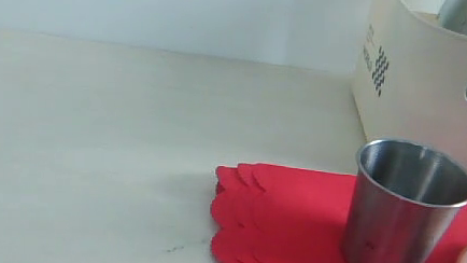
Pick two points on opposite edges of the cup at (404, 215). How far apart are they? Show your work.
Actual size ≈ 6.2 cm
Endpoints: (356, 179), (438, 240)
Size in the image = √((438 − 356)² + (240 − 179)²) = 102 px
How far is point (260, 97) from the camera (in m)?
0.581
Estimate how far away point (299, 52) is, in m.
0.655
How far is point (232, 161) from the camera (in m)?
0.470
